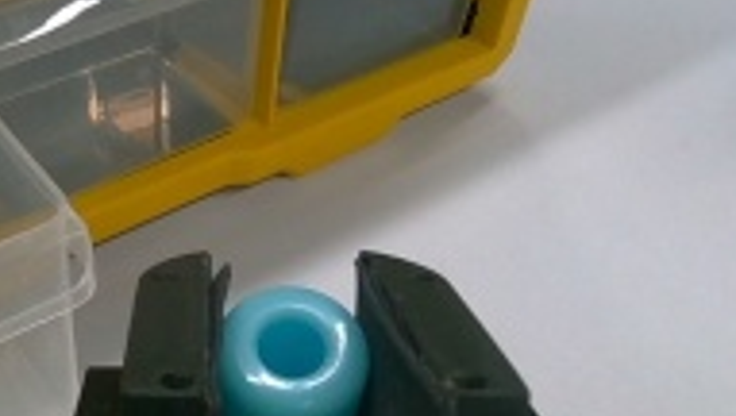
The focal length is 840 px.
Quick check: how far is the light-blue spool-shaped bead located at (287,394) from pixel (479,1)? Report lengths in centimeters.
That's roughly 32.4cm.
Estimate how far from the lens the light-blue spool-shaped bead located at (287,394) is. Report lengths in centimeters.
I'd estimate 8.8cm.
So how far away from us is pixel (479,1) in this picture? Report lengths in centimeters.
Its depth is about 38.8cm.
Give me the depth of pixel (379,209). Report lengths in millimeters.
That's 334mm.
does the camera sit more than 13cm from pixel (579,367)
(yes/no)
Yes
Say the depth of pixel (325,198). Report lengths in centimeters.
That's 33.4cm.
